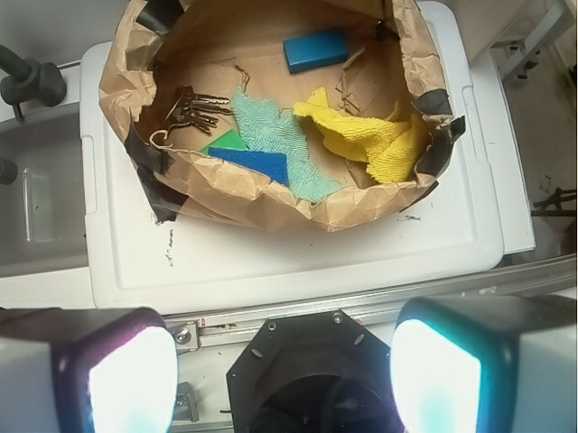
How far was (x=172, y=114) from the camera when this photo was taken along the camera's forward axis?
29.7 centimetres

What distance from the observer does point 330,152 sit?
0.290 m

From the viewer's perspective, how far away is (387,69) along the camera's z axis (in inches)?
11.42

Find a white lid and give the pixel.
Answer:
(270,262)

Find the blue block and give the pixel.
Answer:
[316, 50]

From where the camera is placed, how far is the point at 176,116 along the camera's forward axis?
11.70 inches

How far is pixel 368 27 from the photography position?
296mm

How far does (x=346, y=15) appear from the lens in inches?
11.40

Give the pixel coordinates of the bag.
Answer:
[270, 202]

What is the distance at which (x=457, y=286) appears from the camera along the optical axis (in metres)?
0.298
